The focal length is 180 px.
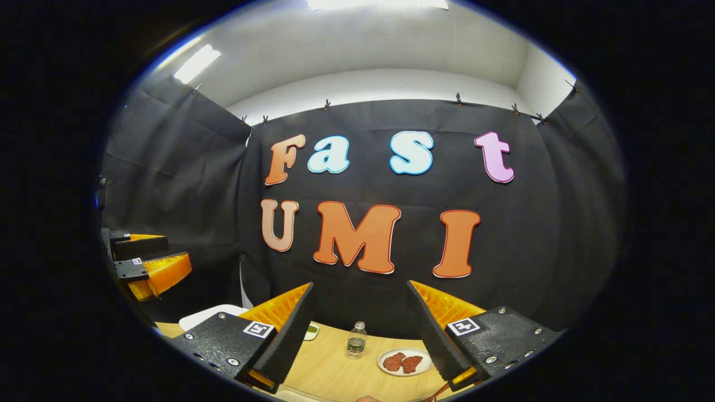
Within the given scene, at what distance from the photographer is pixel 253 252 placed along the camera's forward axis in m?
0.903

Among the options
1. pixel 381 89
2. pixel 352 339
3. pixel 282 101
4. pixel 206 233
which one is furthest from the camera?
pixel 282 101

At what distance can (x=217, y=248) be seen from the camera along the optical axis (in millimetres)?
785

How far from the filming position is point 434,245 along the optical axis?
0.611 meters

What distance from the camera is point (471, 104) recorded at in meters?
0.648

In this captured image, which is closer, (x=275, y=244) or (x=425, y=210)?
(x=425, y=210)

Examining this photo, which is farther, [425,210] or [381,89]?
[381,89]

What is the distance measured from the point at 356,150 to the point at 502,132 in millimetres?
735

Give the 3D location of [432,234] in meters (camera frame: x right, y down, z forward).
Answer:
(0.274, 0.123, 0.622)

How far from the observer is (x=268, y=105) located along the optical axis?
1.179 m

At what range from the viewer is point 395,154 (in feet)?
2.367

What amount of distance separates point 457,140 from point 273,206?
3.239 ft

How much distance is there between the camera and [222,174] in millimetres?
881

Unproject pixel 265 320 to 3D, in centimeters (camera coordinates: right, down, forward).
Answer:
(-5.7, 8.0, 7.6)

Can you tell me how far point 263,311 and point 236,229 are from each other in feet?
3.771

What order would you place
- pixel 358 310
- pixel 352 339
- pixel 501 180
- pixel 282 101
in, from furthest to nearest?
pixel 282 101
pixel 358 310
pixel 501 180
pixel 352 339

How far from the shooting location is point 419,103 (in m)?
0.733

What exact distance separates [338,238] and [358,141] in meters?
0.507

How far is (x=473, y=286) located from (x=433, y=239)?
0.289m

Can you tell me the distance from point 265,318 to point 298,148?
0.974 meters

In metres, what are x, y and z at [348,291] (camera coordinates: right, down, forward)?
(-0.043, 0.421, 0.684)

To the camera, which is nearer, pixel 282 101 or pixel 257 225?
pixel 257 225

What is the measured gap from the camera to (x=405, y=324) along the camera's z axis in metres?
0.575
